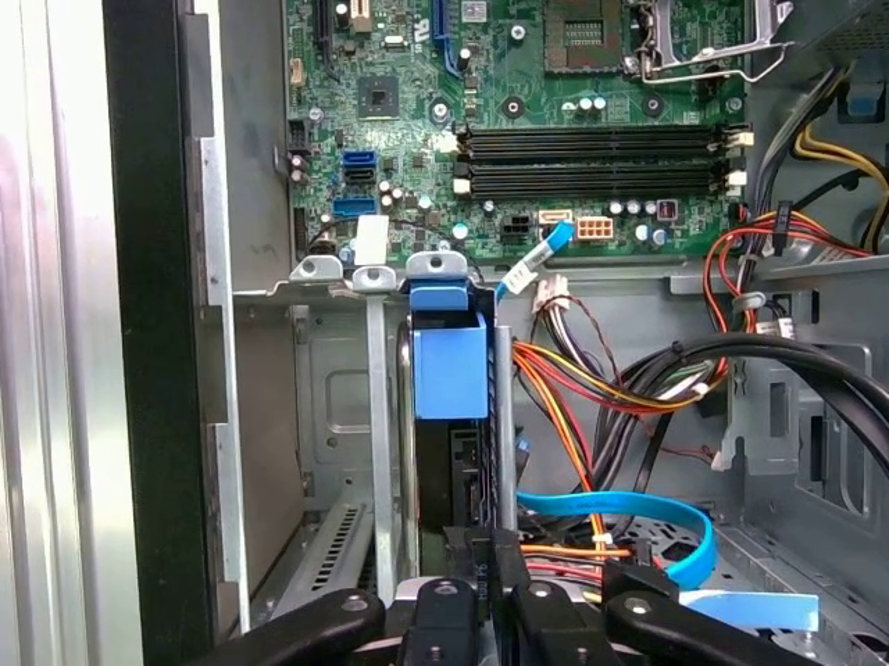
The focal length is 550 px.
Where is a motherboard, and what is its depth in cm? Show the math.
Pixel: (479, 124)
Endpoints: (288, 131), (735, 131)
Size in pixels = 735 - 288 = 447 px
Physical size ≈ 23.6 cm
Distance from the camera = focal length · physical size / size in pixels = 550 · 23.6 / 447 = 29.0 cm
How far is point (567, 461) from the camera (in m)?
0.320
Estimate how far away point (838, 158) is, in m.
0.254
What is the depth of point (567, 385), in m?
0.241
